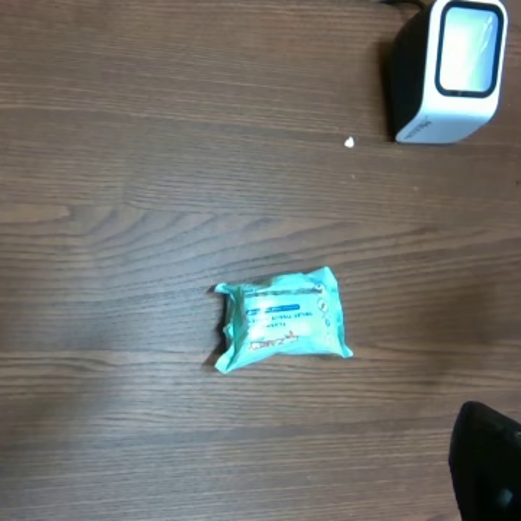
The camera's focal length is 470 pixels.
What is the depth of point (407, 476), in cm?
44.6
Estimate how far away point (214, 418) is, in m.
0.41
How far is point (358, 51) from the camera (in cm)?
50.3
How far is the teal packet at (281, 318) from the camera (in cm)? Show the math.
Actual size ≈ 10.2 cm
Opposite edges: (225, 326), (342, 311)
Apparent size = sqrt((342 - 225)^2 + (326 - 311)^2) = 118 px
Distance = focal length * actual size / apparent size = 470 * 10.2 / 118 = 40.6 cm
